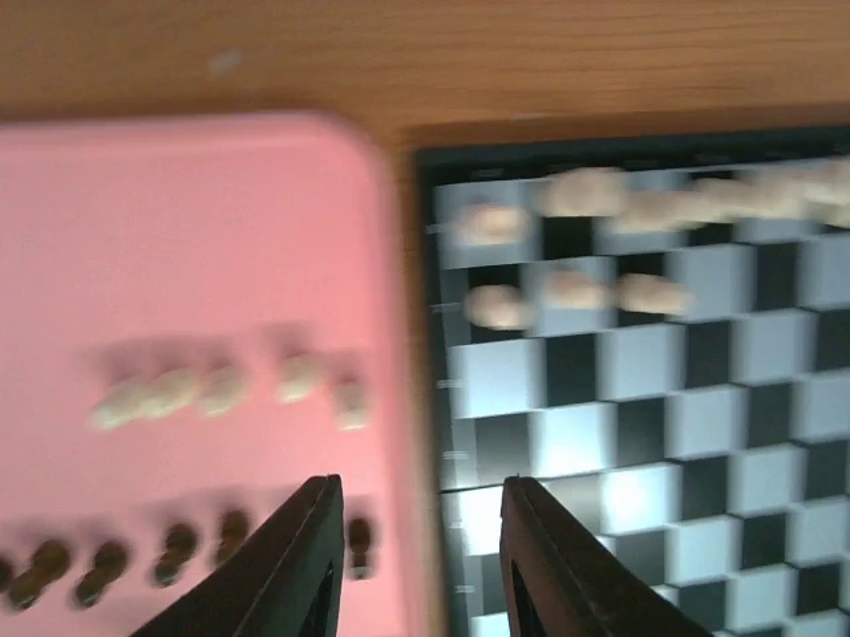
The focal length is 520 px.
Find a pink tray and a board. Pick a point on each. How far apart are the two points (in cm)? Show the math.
Pink tray: pixel (173, 242), depth ≈ 20.4 cm
Board: pixel (688, 434), depth ≈ 23.1 cm
Gap across the image ≈ 23.3 cm
Depth gap = 23.1 − 20.4 = 2.7 cm
Straight-line distance = √(gap across the image² + depth gap²) = √(23.3² + 2.7²) = 23.5 cm
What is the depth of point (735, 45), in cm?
22.1
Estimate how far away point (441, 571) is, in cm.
23.3
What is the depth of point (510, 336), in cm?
21.3
